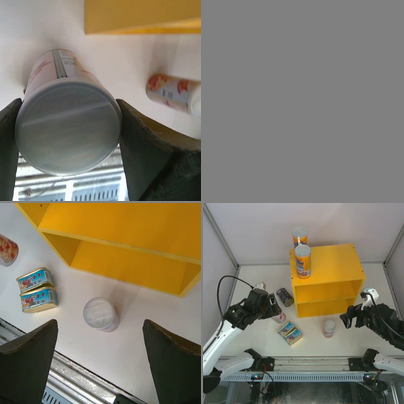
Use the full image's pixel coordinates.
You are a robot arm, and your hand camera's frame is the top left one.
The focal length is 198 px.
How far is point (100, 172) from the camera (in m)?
0.438
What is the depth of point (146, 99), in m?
0.449
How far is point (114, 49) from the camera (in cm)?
40.3
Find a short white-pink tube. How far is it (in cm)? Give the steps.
Position in the image: (68, 129)
Opposite edges: (21, 154), (100, 83)
Apparent span = sqrt((100 - 21)**2 + (154 - 83)**2) = 106 px
Real span ~ 6.3 cm
Distance = focal length * real span / apparent span = 198 * 6.3 / 106 = 11.8 cm
